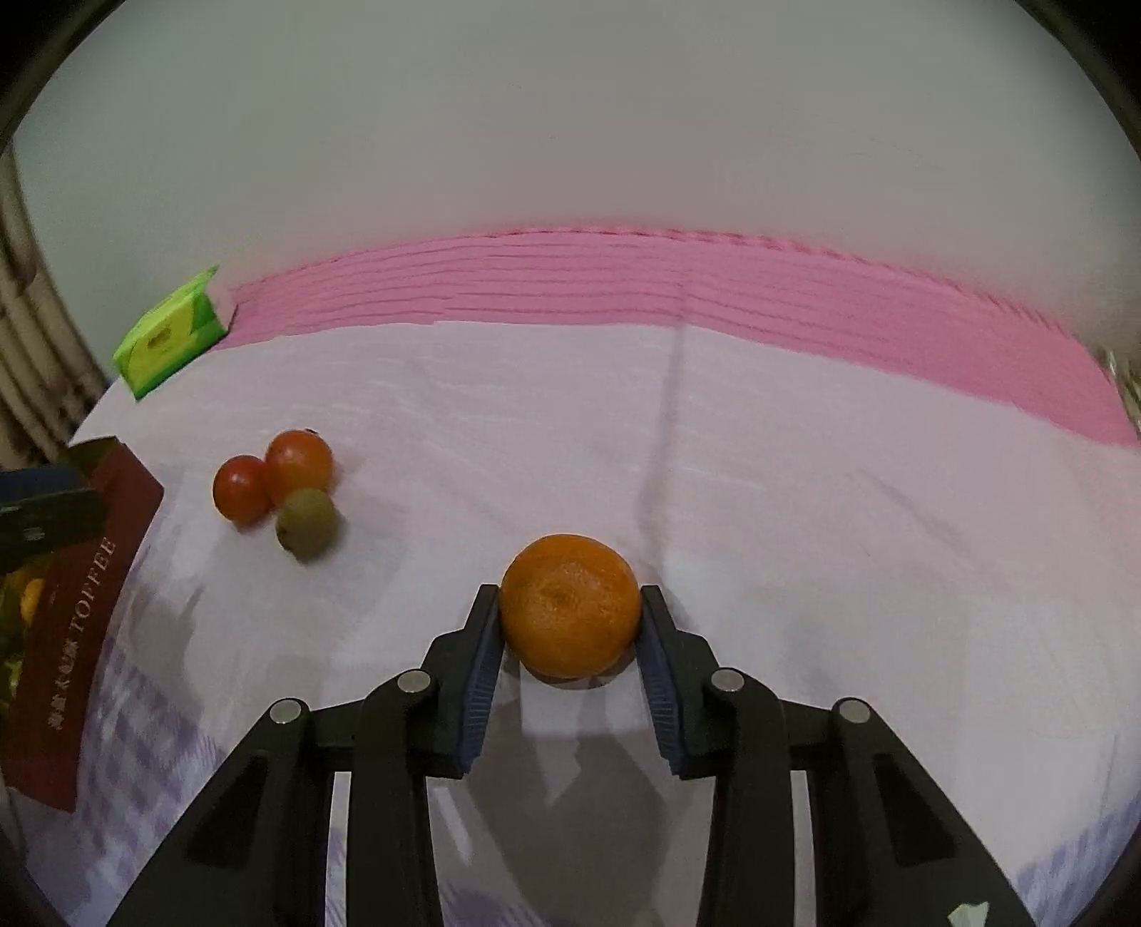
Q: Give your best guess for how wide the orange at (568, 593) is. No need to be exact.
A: Close to 4 centimetres.
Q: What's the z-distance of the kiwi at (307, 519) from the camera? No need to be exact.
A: 14 centimetres from the camera.
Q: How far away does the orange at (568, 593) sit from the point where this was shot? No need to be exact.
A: Around 10 centimetres.
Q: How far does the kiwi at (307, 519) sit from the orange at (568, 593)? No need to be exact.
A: About 10 centimetres.
